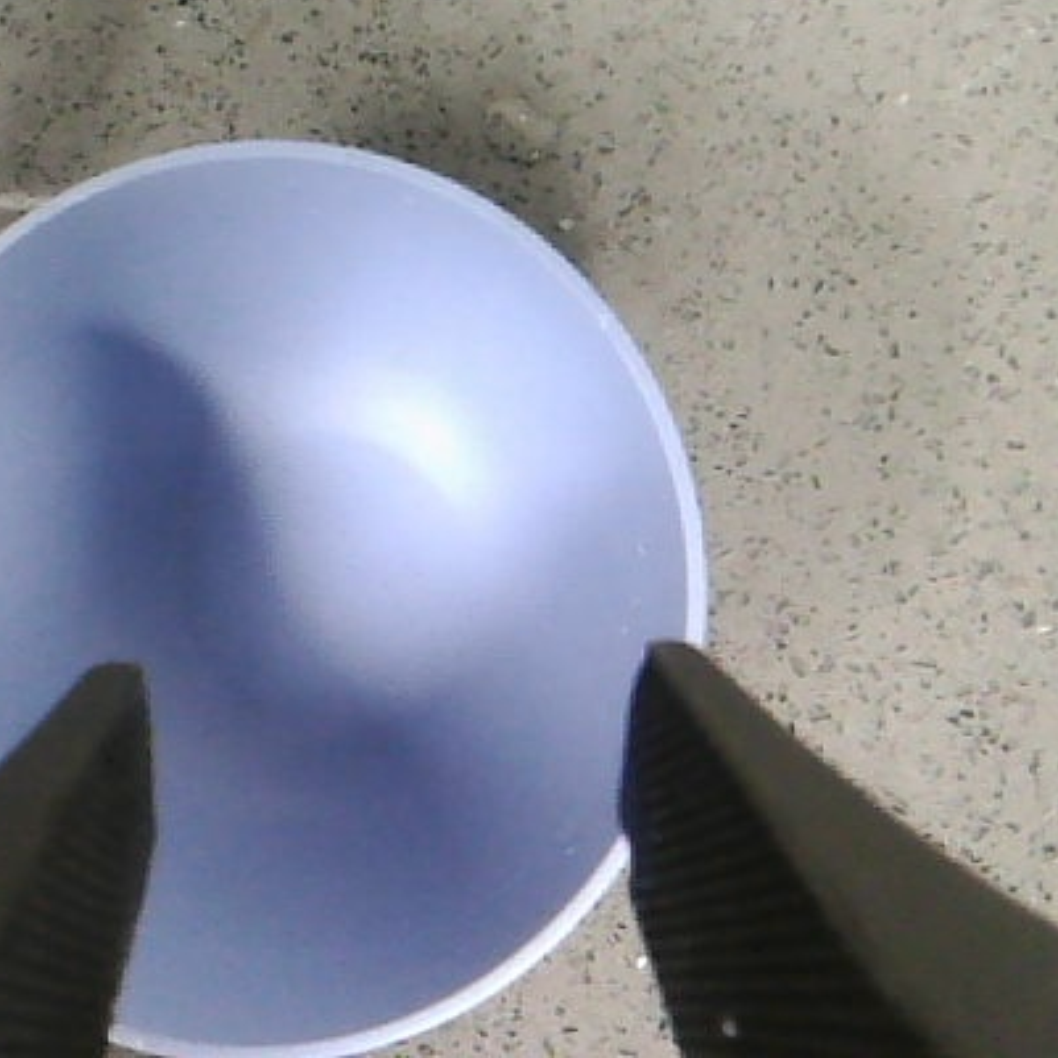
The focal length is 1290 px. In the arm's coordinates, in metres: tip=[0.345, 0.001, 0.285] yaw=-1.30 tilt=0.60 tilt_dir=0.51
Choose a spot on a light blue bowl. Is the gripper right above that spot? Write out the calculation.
Light blue bowl: at (273, 426)
Spot straight below the gripper: (515, 716)
Offset right in the image ≈ -0.050 m
Offset up in the image ≈ 0.062 m
Image right, in the arm's axes = (cos(yaw), sin(yaw)) = (cos(-1.30), sin(-1.30)) = (0.267, -0.964)
Image up, in the arm's axes = (-sin(yaw), cos(yaw)) = (0.964, 0.267)
Move = offset right × image right + offset up × image up = -0.050 × (0.267, -0.964) + 0.062 × (0.964, 0.267) = (0.046, 0.065) m
Target = tip + move = (0.345, 0.001) + (0.046, 0.065) = (0.391, 0.066) m
Length of the move = √(0.046² + 0.065²) = 0.080 m
Lined up (within 0.02 m)? 0.080 ≥ 0.02, so no
